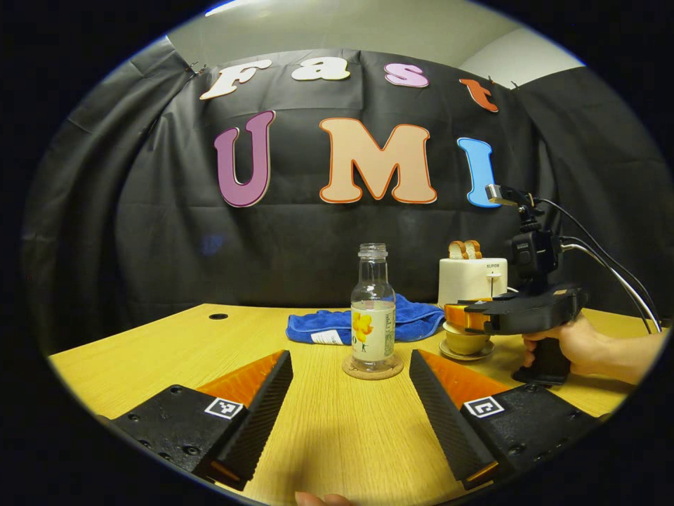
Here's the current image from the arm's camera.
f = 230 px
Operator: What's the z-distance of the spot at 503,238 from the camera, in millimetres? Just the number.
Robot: 594
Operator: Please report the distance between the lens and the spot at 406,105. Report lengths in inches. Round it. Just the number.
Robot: 22
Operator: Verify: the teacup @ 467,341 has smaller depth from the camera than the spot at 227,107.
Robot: Yes.
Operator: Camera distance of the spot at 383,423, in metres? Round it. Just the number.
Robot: 0.16
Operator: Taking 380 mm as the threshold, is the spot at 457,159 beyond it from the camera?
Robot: Yes.
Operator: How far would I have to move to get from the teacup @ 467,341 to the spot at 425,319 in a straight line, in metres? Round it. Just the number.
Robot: 0.16
